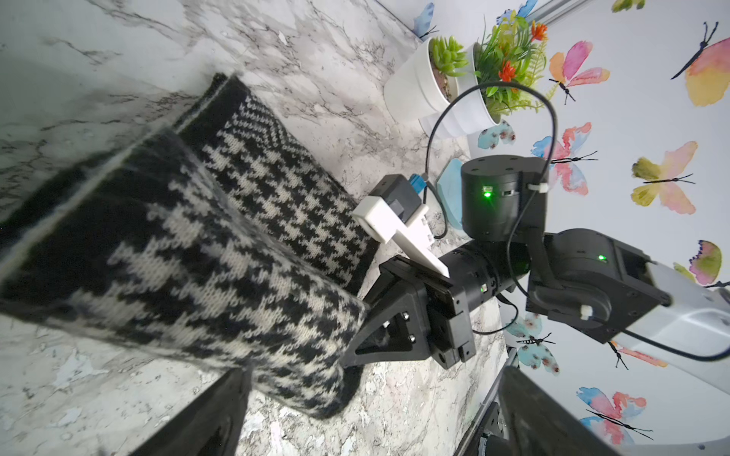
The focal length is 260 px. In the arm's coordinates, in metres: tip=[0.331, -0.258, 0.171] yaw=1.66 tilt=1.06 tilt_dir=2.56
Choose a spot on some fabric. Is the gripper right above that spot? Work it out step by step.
Fabric: pixel (196, 252)
Going straight down, the gripper lands at: (275, 356)
Error right in the image: about -0.047 m
Error up in the image: about 0.045 m
Image right, in the arm's axes = (cos(yaw), sin(yaw)) = (cos(1.66), sin(1.66)) = (-0.089, 0.996)
Image up, in the arm's axes = (-sin(yaw), cos(yaw)) = (-0.996, -0.089)
Move = error right * image right + error up * image up = -0.047 * (-0.089, 0.996) + 0.045 * (-0.996, -0.089) = (-0.041, -0.051) m
Target = tip + move = (0.331, -0.258) + (-0.041, -0.051) = (0.290, -0.309) m
Distance to move = sqrt((-0.041)^2 + (-0.051)^2) = 0.065 m
Lined up (within 0.02 m)? 0.065 >= 0.02, so no
